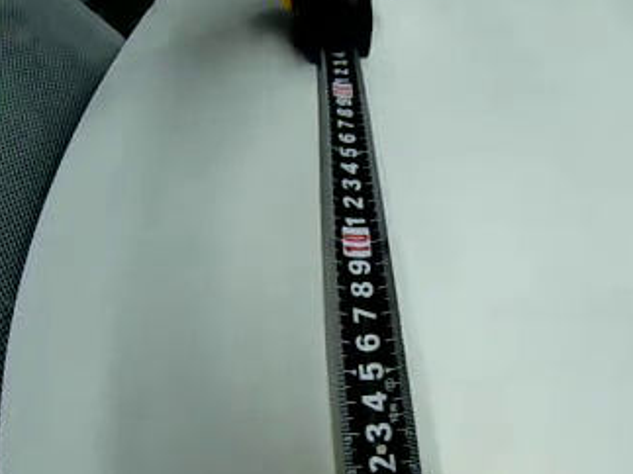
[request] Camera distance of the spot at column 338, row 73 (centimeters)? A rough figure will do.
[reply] It's about 22 centimeters away.
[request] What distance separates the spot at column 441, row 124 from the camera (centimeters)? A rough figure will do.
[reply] Approximately 19 centimeters.
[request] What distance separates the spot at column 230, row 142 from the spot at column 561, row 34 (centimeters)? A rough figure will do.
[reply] ~23 centimeters
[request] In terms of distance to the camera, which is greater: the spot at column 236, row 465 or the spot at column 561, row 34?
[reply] My answer is the spot at column 561, row 34.
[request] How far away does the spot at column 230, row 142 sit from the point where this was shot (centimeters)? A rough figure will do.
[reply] 21 centimeters.
